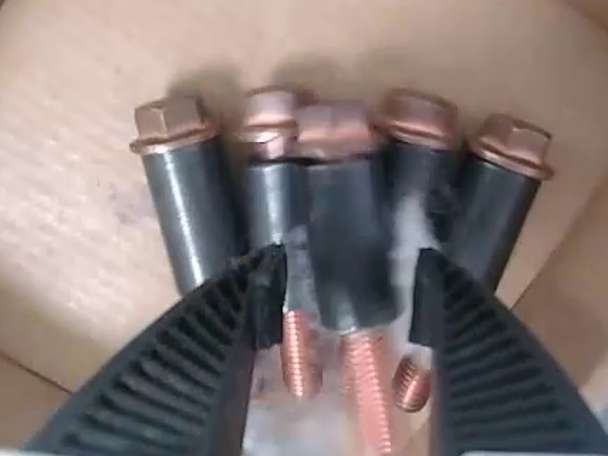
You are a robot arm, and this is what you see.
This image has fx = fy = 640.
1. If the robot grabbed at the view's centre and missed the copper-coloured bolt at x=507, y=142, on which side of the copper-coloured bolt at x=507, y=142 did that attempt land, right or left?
left
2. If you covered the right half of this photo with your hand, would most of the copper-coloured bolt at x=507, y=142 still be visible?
no
